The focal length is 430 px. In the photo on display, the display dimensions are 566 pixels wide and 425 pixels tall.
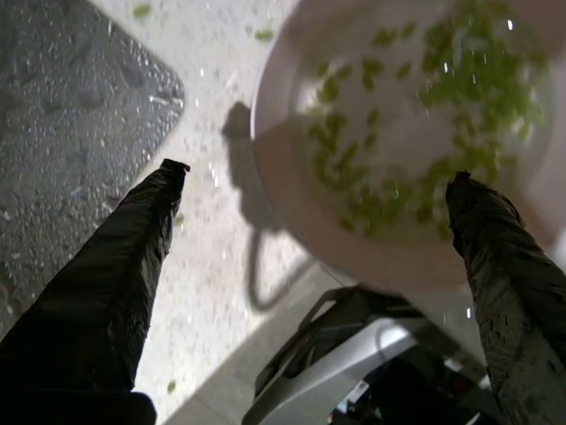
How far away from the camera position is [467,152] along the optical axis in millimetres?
179

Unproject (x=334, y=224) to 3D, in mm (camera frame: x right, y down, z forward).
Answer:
(22, 5, 187)

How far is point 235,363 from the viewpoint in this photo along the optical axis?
0.775 feet

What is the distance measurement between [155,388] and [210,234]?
106 millimetres

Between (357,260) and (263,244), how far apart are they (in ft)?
0.170

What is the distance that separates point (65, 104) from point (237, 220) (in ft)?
1.024

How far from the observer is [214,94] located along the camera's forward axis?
0.629 ft

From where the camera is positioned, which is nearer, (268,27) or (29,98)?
(268,27)

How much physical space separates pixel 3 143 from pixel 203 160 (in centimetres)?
37.3

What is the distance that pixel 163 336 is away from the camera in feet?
0.775

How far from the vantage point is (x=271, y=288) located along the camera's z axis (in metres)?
0.218

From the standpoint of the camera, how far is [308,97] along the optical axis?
0.182 m

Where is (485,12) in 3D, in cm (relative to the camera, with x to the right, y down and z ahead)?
(7.6, -7.5, 16.1)

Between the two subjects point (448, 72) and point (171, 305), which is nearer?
point (448, 72)

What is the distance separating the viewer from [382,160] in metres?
0.187

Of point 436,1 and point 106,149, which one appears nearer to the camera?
point 436,1

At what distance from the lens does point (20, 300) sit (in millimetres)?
531

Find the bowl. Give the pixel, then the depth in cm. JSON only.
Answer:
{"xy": [438, 128], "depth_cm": 17.9}
